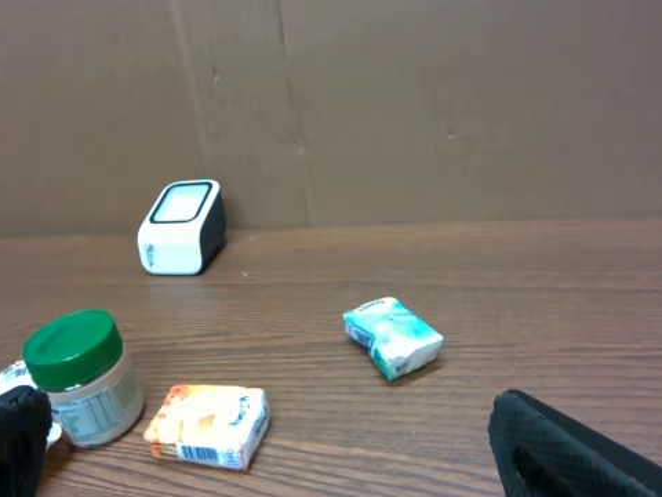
<question>From which side of the photo should a sideways-moving cover start so that the packet at (x=400, y=340) stays visible longer than the green-lidded jar, right or left?</question>
<answer>left</answer>
<question>If a cloth were dragged sideways across the view toward the left, which would be the final one it met, the packet at (x=400, y=340) or the green-lidded jar?</question>
<answer>the green-lidded jar</answer>
